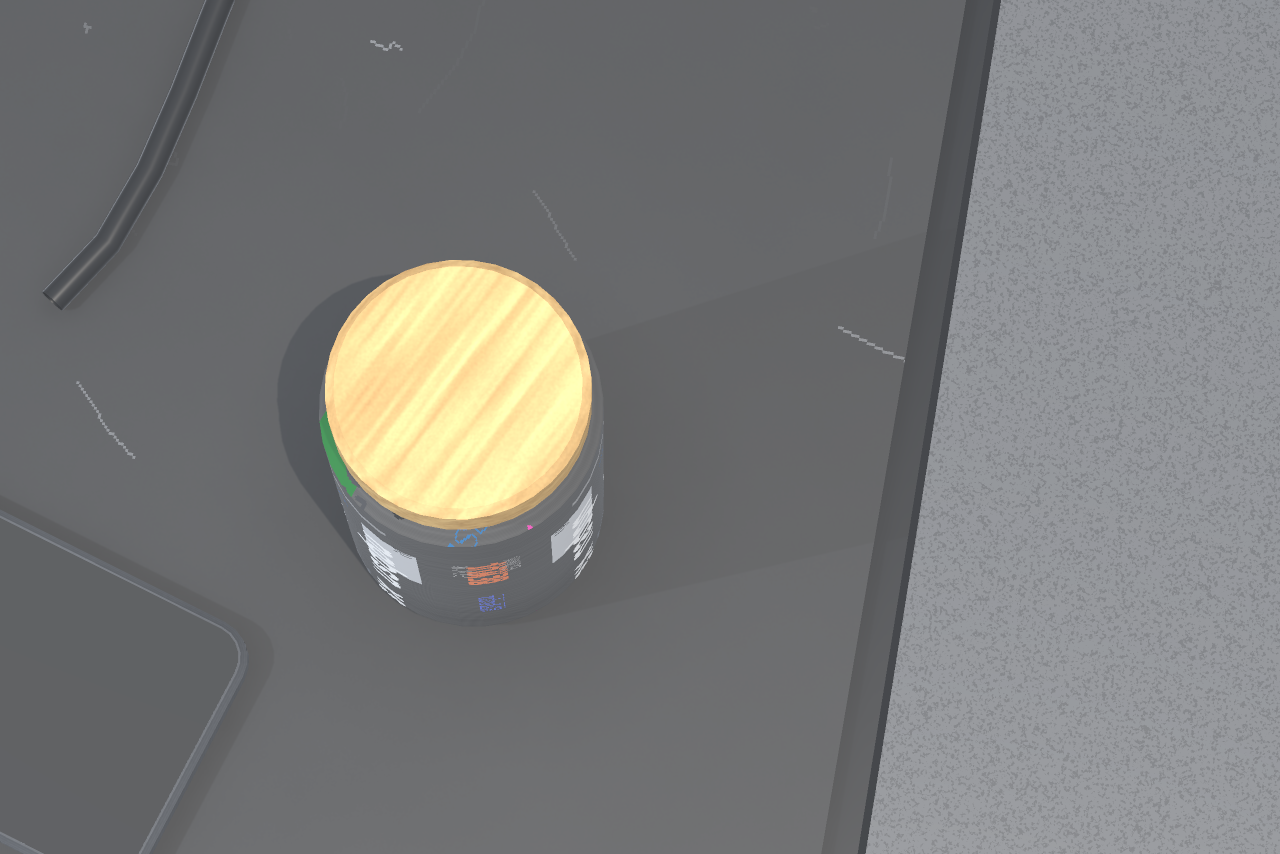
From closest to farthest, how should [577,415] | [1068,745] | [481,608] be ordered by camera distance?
[577,415], [481,608], [1068,745]

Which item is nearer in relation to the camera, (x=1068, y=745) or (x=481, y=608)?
(x=481, y=608)

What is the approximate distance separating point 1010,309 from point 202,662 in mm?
764

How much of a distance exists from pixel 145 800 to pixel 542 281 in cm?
16.2

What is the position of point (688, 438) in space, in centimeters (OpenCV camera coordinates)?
(1.2, 0.3, 99.7)

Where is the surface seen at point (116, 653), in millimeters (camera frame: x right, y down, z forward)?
(-127, 55, 975)

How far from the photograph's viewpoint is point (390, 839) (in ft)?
3.19

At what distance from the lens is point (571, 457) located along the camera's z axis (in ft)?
2.85

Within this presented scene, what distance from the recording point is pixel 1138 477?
1669 millimetres

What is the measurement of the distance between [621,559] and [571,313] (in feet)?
0.21

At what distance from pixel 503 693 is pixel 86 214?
0.525ft

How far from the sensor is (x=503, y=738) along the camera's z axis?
979mm

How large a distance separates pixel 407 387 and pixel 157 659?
13.9 centimetres

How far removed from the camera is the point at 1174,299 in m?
1.69

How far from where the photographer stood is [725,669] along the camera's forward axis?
3.227ft

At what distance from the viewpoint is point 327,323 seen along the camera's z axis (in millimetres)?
1002

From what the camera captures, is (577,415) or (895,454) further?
(895,454)

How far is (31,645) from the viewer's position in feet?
3.20

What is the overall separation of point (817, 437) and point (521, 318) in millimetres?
143

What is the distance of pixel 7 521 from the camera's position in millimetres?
982

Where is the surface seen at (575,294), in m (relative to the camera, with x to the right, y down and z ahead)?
(-0.016, -0.033, 1.005)

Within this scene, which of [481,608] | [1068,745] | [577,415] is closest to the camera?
[577,415]
